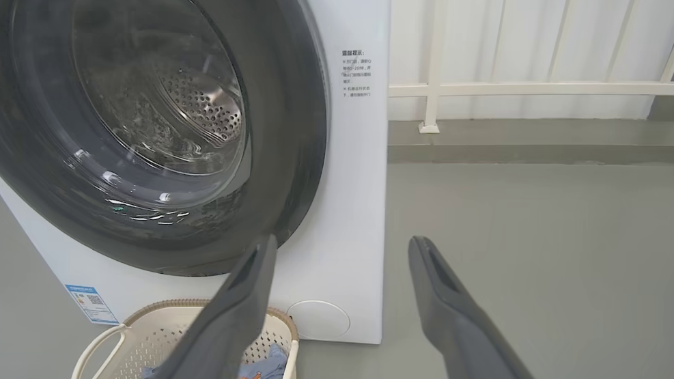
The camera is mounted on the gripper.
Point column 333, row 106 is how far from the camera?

Approx. 35.7 cm

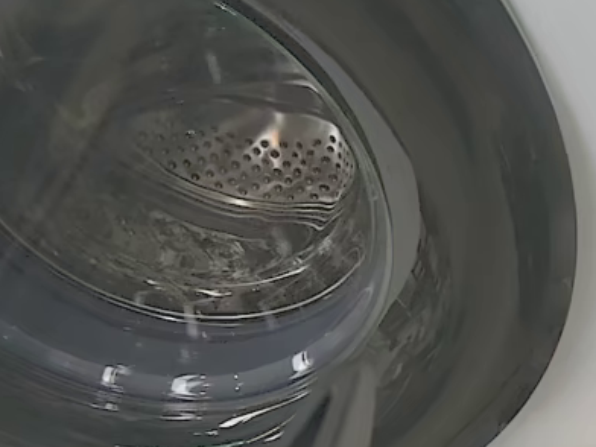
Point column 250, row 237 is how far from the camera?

Approx. 48.7 cm

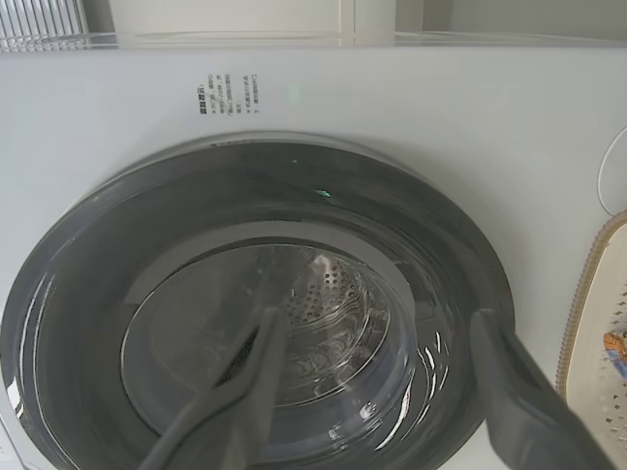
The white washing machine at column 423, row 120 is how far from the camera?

Approx. 39.4 cm

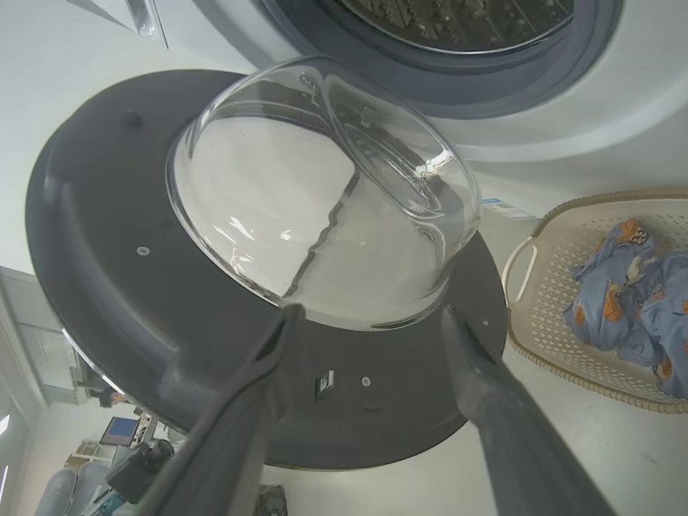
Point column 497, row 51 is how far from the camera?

Approx. 38.3 cm

